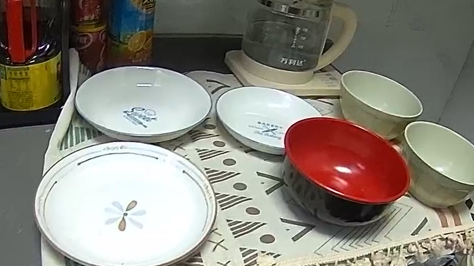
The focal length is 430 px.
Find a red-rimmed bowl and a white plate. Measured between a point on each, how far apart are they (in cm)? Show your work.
Red-rimmed bowl: pixel (341, 172), depth: about 56.2 cm
White plate: pixel (117, 205), depth: about 49.3 cm
Difference across the image: about 29.0 cm
Depth difference = 56.2 - 49.3 = 6.9 cm
Total distance = sqrt(difference across the image^2 + depth difference^2) = sqrt(29.0^2 + 6.9^2) = 29.8 cm
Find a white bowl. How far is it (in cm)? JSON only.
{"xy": [438, 156], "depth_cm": 63.2}
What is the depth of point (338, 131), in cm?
56.2
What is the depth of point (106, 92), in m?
0.65
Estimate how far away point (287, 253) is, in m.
0.48
